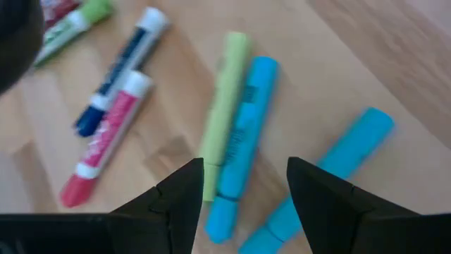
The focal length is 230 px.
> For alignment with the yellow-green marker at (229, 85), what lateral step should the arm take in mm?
left by 9 mm
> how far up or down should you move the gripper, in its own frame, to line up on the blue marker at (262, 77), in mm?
up by 36 mm
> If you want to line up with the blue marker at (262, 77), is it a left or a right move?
right
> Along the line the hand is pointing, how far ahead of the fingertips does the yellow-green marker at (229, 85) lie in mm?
about 59 mm
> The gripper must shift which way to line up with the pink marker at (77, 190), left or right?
left
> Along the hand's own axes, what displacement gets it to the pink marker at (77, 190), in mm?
left by 126 mm, down by 49 mm, forward by 52 mm
